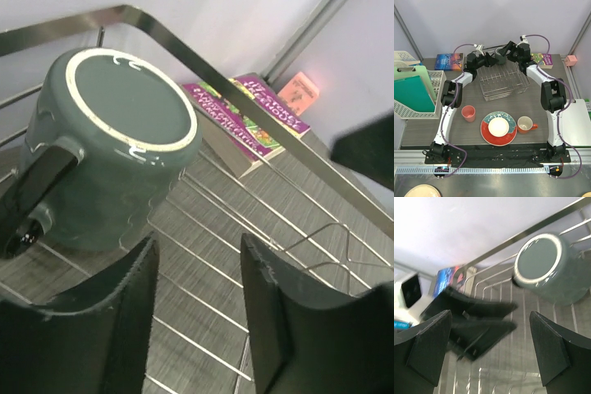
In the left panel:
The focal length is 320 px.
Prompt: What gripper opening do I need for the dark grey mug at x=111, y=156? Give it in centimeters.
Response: 7.7 centimeters

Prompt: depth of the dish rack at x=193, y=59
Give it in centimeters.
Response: 23.5 centimeters

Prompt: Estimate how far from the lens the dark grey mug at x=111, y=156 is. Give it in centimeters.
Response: 13.7 centimeters

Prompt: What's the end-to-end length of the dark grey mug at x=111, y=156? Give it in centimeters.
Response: 11.4 centimeters

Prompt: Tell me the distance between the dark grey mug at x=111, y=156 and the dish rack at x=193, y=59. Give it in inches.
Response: 5.2 inches

